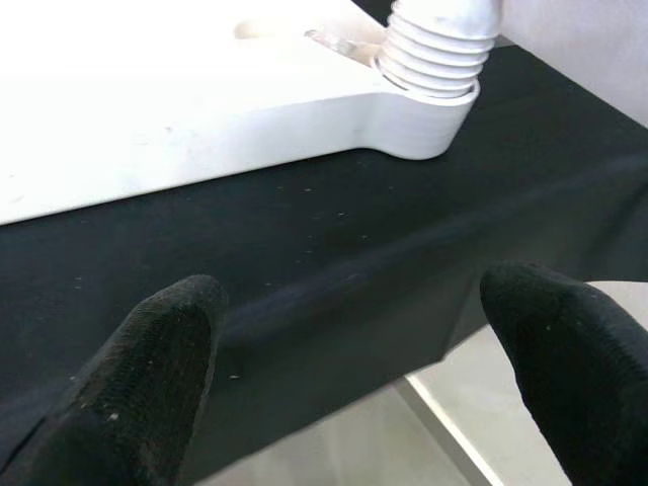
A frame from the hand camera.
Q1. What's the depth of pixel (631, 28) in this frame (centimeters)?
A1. about 34.4 cm

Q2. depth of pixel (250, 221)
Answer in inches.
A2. about 6.8 in

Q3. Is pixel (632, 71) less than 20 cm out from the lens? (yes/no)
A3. no

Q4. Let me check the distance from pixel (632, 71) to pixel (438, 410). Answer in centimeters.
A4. about 64.4 cm

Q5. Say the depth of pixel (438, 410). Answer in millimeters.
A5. about 789 mm

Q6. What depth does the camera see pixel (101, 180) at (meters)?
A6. about 0.158 m

